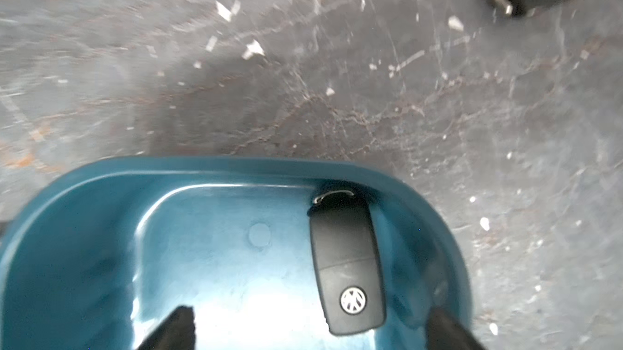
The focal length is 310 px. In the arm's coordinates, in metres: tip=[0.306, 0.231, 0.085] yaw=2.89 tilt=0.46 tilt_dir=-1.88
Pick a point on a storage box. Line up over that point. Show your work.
Storage box: pixel (223, 249)
Where the gripper would land: (314, 254)
Error right in the image ~ -0.048 m
Error up in the image ~ -0.003 m
Image right, in the arm's axes = (cos(yaw), sin(yaw)) = (cos(2.89), sin(2.89)) = (-0.969, 0.249)
Image up, in the arm's axes = (-sin(yaw), cos(yaw)) = (-0.249, -0.969)
Move = error right * image right + error up * image up = -0.048 * (-0.969, 0.249) + (-0.003) * (-0.249, -0.969) = (0.047, -0.009) m
New position = tip + move = (0.306, 0.231) + (0.047, -0.009) = (0.353, 0.222) m
Length of the move = sqrt(0.047**2 + (-0.009)**2) = 0.048 m
Already lined up (within 0.02 m)? 0.048 >= 0.02, so no
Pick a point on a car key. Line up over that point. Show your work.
Car key: pixel (348, 268)
Where the gripper would land: (314, 254)
Error right in the image ~ 0.016 m
Error up in the image ~ -0.006 m
Image right, in the arm's axes = (cos(yaw), sin(yaw)) = (cos(2.89), sin(2.89)) = (-0.969, 0.249)
Image up, in the arm's axes = (-sin(yaw), cos(yaw)) = (-0.249, -0.969)
Move = error right * image right + error up * image up = 0.016 * (-0.969, 0.249) + (-0.006) * (-0.249, -0.969) = (-0.014, 0.010) m
New position = tip + move = (0.306, 0.231) + (-0.014, 0.010) = (0.292, 0.241) m
Length of the move = sqrt((-0.014)**2 + 0.010**2) = 0.017 m
Already lined up (within 0.02 m)? 0.017 < 0.02, so yes
